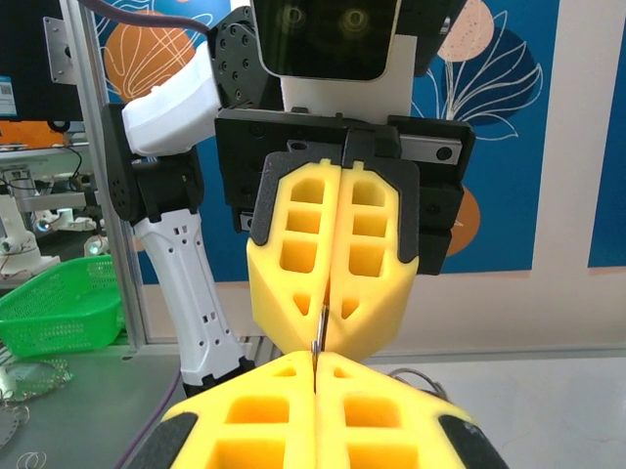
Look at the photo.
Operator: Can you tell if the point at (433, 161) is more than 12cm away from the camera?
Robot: Yes
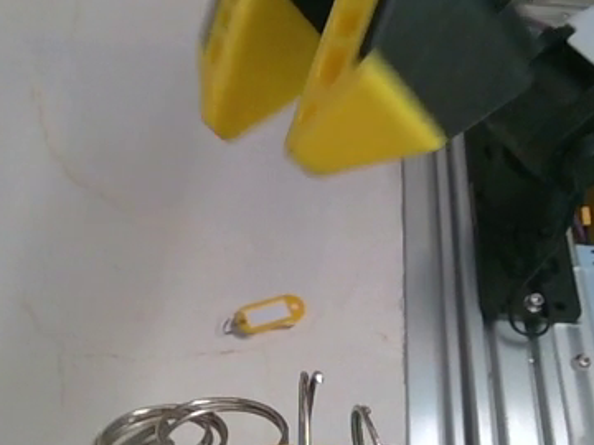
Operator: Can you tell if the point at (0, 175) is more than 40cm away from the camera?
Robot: Yes
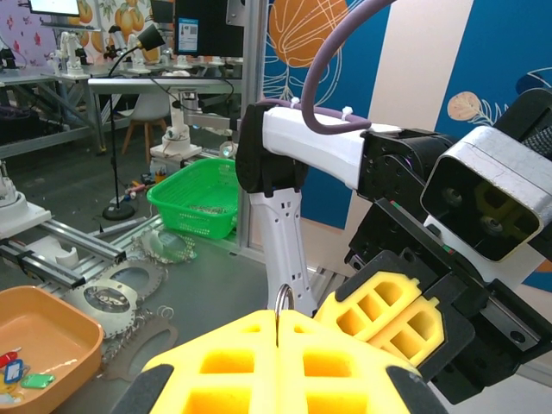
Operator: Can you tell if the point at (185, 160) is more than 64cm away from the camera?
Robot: Yes
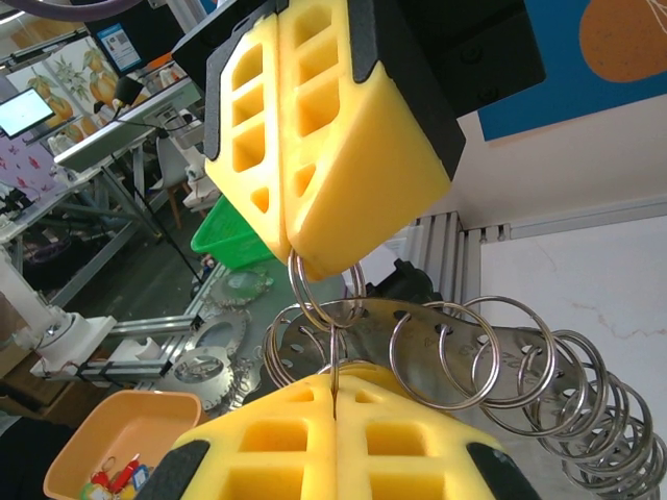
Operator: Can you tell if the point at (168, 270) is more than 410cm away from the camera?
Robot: No
